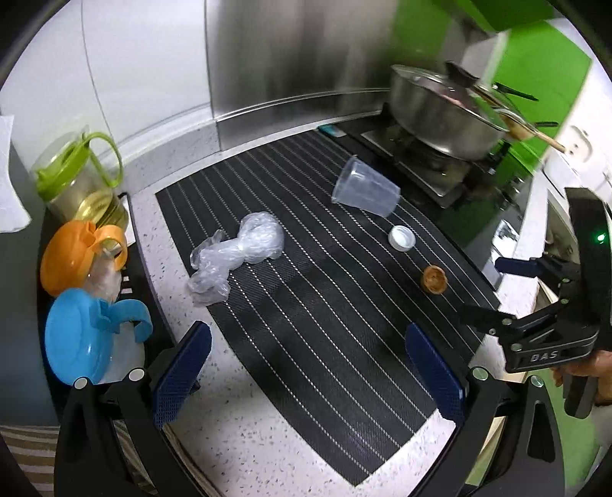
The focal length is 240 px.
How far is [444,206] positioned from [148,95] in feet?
1.506

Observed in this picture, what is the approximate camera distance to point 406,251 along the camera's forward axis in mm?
274

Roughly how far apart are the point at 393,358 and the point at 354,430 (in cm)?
8.2

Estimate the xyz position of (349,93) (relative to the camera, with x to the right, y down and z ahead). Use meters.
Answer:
(0.087, -0.350, 0.402)

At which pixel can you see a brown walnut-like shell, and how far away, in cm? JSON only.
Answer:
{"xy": [434, 279], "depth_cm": 24.9}

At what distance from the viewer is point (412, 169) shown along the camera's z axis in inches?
13.88

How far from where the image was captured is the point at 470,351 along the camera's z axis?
0.218 m

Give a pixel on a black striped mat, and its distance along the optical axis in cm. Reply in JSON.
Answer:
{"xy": [314, 314], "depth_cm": 22.7}

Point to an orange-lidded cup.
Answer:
(77,252)

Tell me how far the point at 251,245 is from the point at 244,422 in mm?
168

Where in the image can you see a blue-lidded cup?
(88,340)

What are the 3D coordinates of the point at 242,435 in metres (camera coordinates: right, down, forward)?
(-0.058, 0.157, 0.161)

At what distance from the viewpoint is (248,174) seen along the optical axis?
12.56 inches

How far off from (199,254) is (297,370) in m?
0.139

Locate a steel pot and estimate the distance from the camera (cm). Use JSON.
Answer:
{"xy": [440, 111], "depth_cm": 23.7}

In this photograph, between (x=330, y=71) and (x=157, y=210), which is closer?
(x=157, y=210)

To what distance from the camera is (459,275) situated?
0.269 m

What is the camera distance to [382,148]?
37.4 cm

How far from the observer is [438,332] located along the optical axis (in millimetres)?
228

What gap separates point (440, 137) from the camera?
0.273 metres

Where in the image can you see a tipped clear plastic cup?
(365,189)

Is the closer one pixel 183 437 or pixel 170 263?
pixel 183 437
